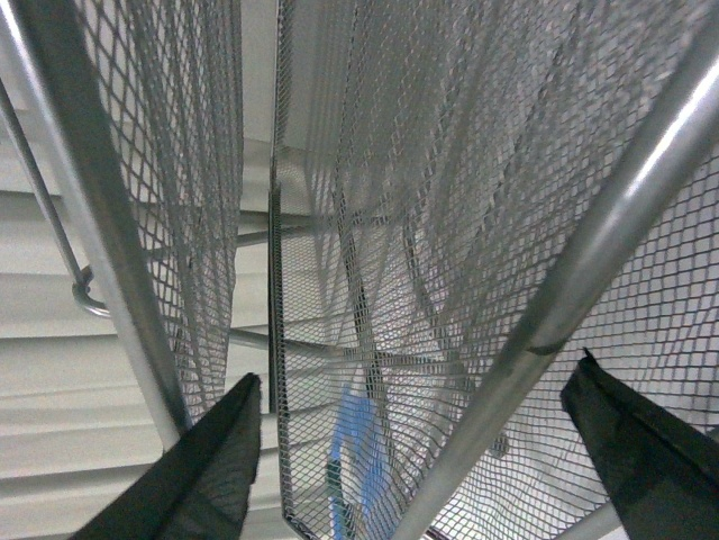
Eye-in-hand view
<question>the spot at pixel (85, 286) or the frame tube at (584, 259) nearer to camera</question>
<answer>The frame tube at (584, 259) is the nearer one.</answer>
